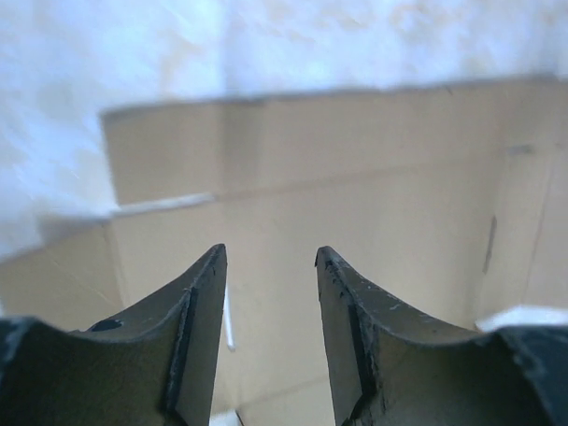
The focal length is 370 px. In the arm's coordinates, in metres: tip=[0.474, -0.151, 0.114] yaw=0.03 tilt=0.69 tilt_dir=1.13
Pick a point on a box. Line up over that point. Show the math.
Box: at (435, 189)
Where the gripper would land: (226, 202)
Gap right in the image: about 0.175 m
Gap up in the image: about -0.006 m (measured parallel to the ground, though from here the point appears above the landing spot)
Image right, in the arm's axes = (cos(yaw), sin(yaw)) = (cos(0.03), sin(0.03)) = (1.000, 0.030)
Image up, in the arm's axes = (-sin(yaw), cos(yaw)) = (-0.030, 1.000)
Move = gap right * image right + gap up * image up = 0.175 * (1.000, 0.030) + (-0.006) * (-0.030, 1.000) = (0.175, -0.001) m
Target = tip + move = (0.474, -0.151) + (0.175, -0.001) = (0.649, -0.152) m
Length of the move = sqrt(0.175^2 + (-0.001)^2) = 0.175 m
Already lined up (within 0.02 m)? 0.175 >= 0.02, so no
